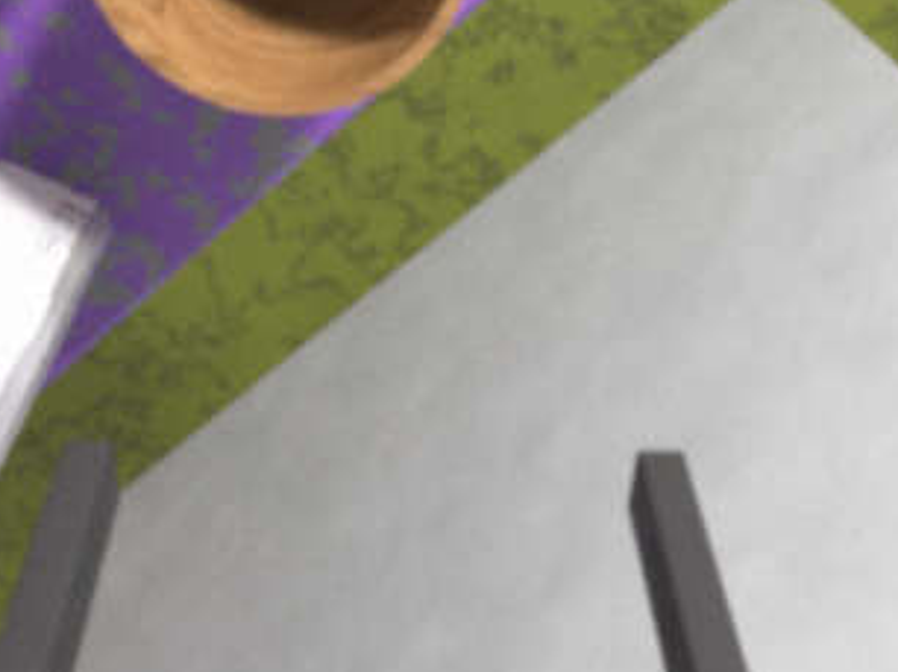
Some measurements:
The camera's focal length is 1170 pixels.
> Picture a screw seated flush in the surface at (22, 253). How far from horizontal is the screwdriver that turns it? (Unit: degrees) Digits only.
24
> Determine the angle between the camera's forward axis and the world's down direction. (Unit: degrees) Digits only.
32
